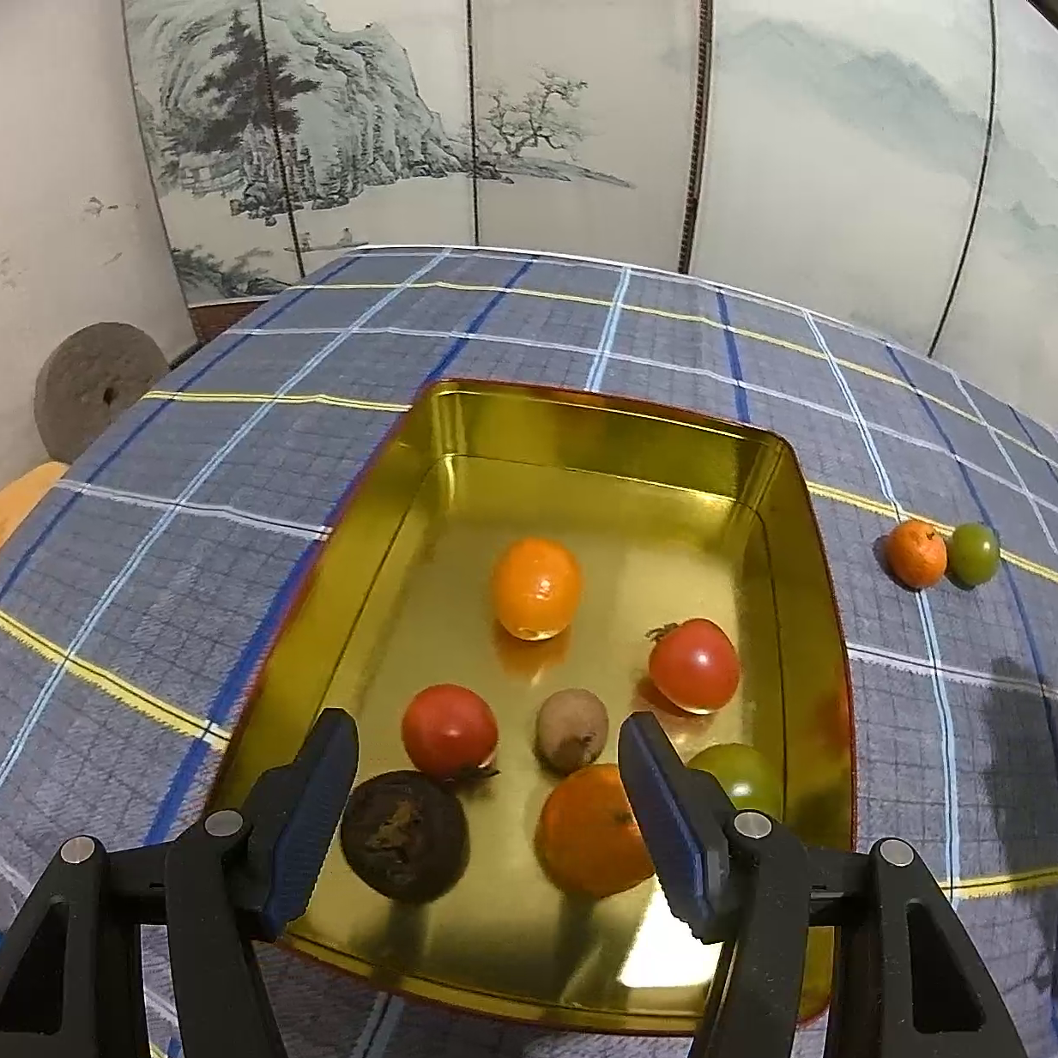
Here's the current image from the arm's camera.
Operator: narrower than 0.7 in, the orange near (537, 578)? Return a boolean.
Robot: False
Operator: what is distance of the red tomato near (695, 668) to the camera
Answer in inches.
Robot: 6.6
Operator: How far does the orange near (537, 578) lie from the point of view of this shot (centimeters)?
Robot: 18.7
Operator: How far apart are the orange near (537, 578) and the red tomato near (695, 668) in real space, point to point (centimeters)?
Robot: 6.4
